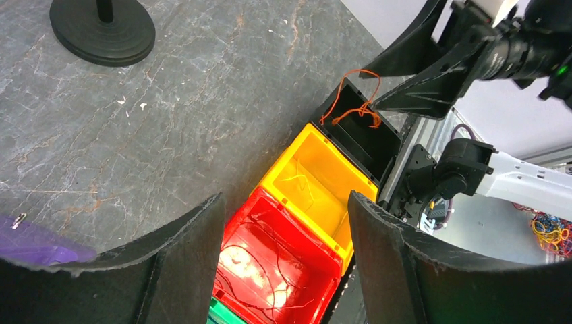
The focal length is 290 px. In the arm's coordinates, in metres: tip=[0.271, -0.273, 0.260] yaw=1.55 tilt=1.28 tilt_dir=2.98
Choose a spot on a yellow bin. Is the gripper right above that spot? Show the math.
Yellow bin: pixel (310, 179)
Where the gripper would land: (199, 244)
Error right in the image ≈ 0.161 m
Error up in the image ≈ 0.106 m
Image right, in the arm's axes = (cos(yaw), sin(yaw)) = (cos(1.55), sin(1.55)) = (0.021, 1.000)
Image up, in the arm's axes = (-sin(yaw), cos(yaw)) = (-1.000, 0.021)
Move = error right × image right + error up × image up = 0.161 × (0.021, 1.000) + 0.106 × (-1.000, 0.021) = (-0.103, 0.163) m
New position = tip + move = (0.271, -0.273) + (-0.103, 0.163) = (0.168, -0.110) m
Length of the move = √((-0.103)² + 0.163²) = 0.193 m
Lined up (within 0.02 m)? 0.193 ≥ 0.02, so no
